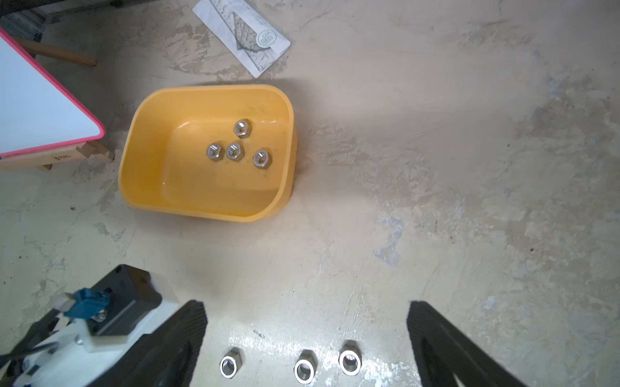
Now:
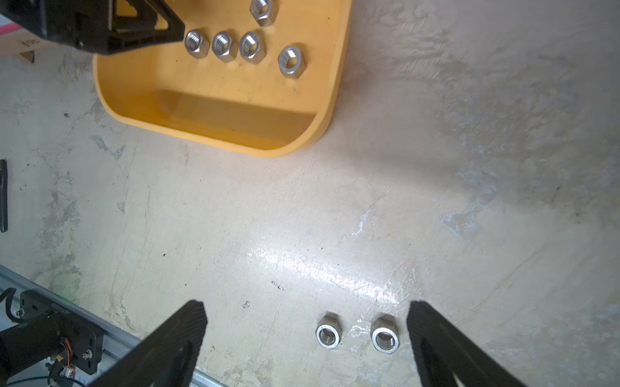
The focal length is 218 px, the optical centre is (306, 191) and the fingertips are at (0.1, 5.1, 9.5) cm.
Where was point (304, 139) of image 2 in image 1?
[272, 206]
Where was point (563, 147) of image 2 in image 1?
[431, 197]
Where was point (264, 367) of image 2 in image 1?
out of view
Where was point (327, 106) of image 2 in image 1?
[285, 182]
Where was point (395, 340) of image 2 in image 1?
[358, 361]
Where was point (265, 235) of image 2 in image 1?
[247, 289]
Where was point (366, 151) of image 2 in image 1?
[317, 212]
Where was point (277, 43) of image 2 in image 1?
[252, 148]
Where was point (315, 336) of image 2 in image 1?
[294, 374]
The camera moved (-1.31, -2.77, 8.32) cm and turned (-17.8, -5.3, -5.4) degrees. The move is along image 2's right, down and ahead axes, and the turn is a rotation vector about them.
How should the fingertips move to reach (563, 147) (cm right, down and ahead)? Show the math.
Same point in image 1: (431, 197)
Lens distortion: small
With the camera's turn undone = (431, 197) rotated by (17.8, 5.3, 5.4) degrees = (466, 140)
Disparity in x = 466 − 563 = -97 px
Pixels from centre = 466 − 306 = 160 px
Depth = (focal length × move right − pixels from centre × move ahead) / disparity = (218 × (-1.31) − 160 × 8.32) / (-97) = (-285.58 − 1331.2) / (-97) = -1616.78 / (-97) = 16.7 cm
Right of the camera ≈ 19.8 cm
Down from the camera ≈ -3.2 cm
Offset = (right, down, depth) − fingertips = (19.8, -3.2, 16.7) − (0.1, 5.1, 9.5) = (19.7, -8.3, 7.2) cm
Between the fingers? no
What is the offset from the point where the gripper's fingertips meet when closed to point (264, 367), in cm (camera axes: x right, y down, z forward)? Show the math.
Same point in image 1: out of view, so can't triangulate
Depth ≈ 26.0 cm
Right of the camera ≈ -5.1 cm
Down from the camera ≈ 19.6 cm
Offset = (right, down, depth) − fingertips = (-5.1, 19.6, 26.0) − (0.1, 5.1, 9.5) = (-5.2, 14.5, 16.5) cm
Between the fingers? no
